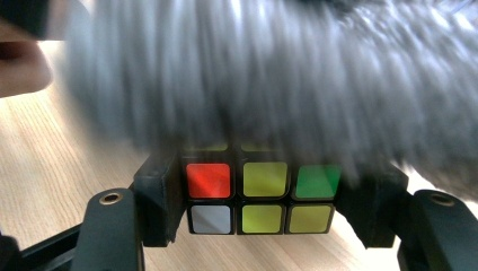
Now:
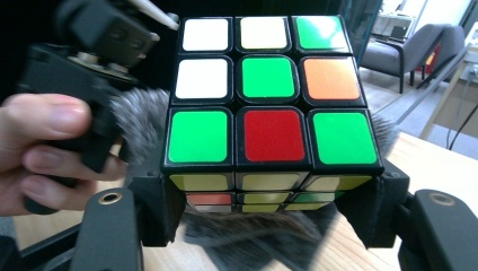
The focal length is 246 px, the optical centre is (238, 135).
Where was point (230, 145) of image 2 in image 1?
moved
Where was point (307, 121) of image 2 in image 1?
moved
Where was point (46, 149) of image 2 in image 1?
out of view
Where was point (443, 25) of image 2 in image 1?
out of view
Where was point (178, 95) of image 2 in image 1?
moved
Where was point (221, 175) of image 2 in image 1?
moved
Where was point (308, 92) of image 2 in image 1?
moved
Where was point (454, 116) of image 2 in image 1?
out of view
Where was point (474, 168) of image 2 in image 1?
out of view
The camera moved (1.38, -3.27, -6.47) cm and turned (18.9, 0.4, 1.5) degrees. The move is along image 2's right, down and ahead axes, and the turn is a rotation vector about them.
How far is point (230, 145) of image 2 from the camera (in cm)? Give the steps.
Same point in image 1: it moved, so can't triangulate
Depth by eye ≈ 6.7 cm
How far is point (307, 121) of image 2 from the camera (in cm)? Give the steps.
Same point in image 1: it moved, so can't triangulate
Depth by eye ≈ 7.1 cm
